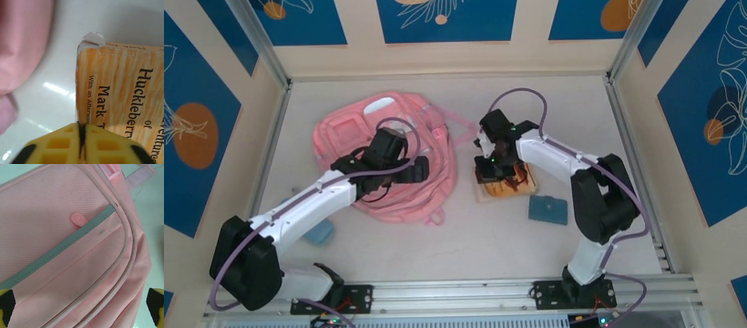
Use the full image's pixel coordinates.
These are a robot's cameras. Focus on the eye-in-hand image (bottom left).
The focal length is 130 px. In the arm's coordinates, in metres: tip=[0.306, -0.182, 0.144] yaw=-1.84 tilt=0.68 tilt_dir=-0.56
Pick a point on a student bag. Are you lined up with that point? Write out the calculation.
Student bag: pixel (37, 232)
Going straight down, the gripper lands at: (69, 287)
Offset right in the image: about -0.036 m
Offset up in the image: about 0.060 m
Image right, in the arm's axes = (cos(yaw), sin(yaw)) = (cos(-1.84), sin(-1.84)) = (-0.266, -0.964)
Image up, in the arm's axes = (-sin(yaw), cos(yaw)) = (0.964, -0.266)
Move = offset right * image right + offset up * image up = -0.036 * (-0.266, -0.964) + 0.060 * (0.964, -0.266) = (0.067, 0.019) m
New position = tip + move = (0.306, -0.182) + (0.067, 0.019) = (0.373, -0.163) m
Distance to move = sqrt(0.067^2 + 0.019^2) = 0.070 m
Lined up (within 0.02 m)? 0.070 >= 0.02, so no
